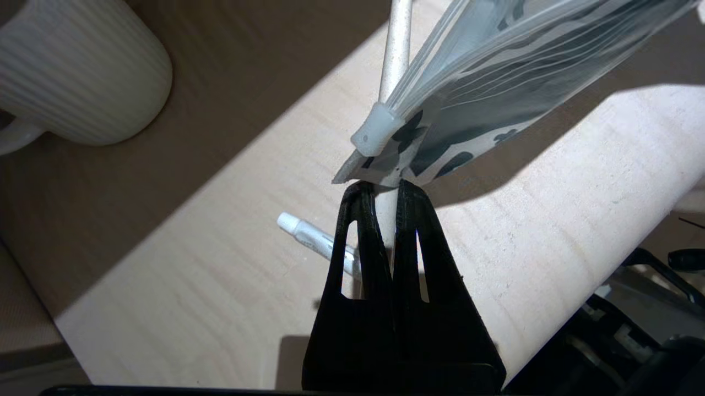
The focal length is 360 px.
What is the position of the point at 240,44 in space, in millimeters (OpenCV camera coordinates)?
(-77, -110, 246)

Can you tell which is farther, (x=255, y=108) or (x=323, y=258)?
(x=255, y=108)

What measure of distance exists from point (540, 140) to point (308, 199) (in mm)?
141

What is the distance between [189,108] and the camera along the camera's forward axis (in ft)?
0.783

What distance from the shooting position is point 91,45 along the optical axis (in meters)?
0.179

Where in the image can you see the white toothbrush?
(397,50)

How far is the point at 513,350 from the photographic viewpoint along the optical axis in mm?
189

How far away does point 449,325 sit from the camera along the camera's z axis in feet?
0.253

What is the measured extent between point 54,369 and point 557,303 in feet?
0.941

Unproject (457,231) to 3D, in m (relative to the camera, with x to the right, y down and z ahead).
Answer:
(0.060, 0.016, 0.203)

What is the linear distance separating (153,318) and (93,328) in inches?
1.49

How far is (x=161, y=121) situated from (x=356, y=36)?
0.467ft

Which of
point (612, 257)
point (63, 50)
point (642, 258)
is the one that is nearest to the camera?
point (63, 50)

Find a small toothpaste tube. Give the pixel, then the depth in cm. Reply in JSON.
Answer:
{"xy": [314, 239], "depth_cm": 20.0}

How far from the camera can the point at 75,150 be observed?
240 mm

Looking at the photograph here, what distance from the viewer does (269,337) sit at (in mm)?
198

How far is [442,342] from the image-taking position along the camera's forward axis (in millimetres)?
73

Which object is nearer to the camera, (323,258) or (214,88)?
(323,258)

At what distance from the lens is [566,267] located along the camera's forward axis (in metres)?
0.193
